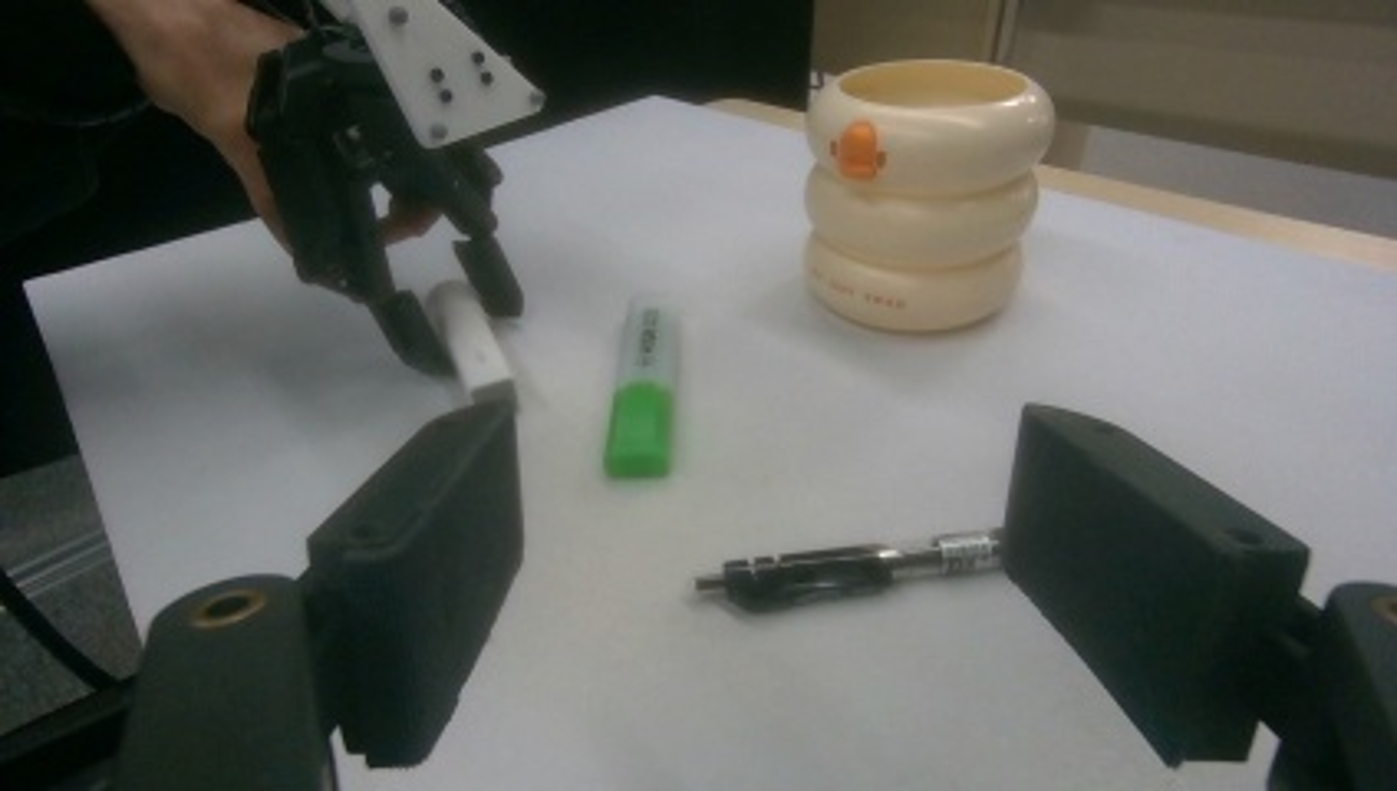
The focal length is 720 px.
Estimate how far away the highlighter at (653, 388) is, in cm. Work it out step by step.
True span ~ 2.2 cm
Endpoints: (618, 386), (674, 390)
Apparent span = sqrt((674 - 618)**2 + (390 - 386)**2) = 56 px
Depth = focal length * true span / apparent span = 720 * 2.2 / 56 = 28.3 cm
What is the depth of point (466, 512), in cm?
8.0
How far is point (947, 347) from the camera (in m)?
0.321
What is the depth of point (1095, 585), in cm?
8.4
